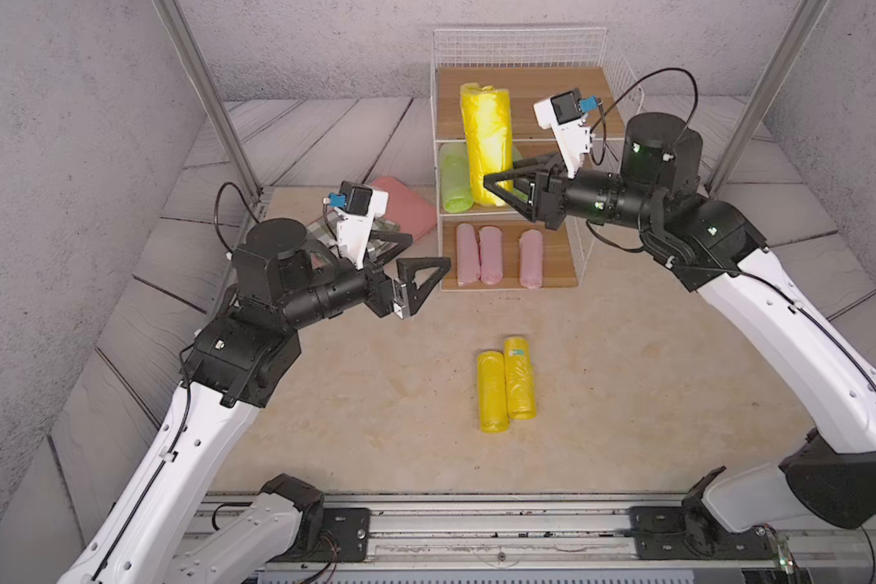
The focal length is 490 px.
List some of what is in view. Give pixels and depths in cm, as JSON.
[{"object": "aluminium base rail", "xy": [561, 536], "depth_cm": 75.8}, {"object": "yellow bag roll", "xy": [492, 390], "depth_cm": 85.6}]
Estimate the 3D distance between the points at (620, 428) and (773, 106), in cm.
75.7
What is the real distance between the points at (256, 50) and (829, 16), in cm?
109.8
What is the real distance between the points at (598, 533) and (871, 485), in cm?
46.9
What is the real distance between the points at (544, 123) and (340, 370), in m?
0.64
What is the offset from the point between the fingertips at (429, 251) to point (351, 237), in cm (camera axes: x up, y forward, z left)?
2.0, -8.0, 8.2
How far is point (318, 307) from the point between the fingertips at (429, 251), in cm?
15.9
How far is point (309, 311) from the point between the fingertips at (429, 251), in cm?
16.9
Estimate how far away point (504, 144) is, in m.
0.57
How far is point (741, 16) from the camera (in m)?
0.94
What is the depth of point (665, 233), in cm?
47.5
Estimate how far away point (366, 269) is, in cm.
53.3
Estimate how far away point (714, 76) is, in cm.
104.4
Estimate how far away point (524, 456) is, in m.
0.83
